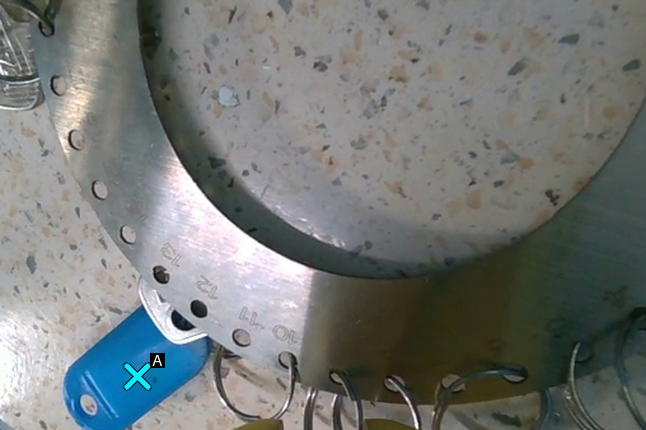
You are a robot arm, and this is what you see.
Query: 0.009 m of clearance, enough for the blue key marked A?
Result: no
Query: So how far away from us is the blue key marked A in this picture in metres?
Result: 0.121 m
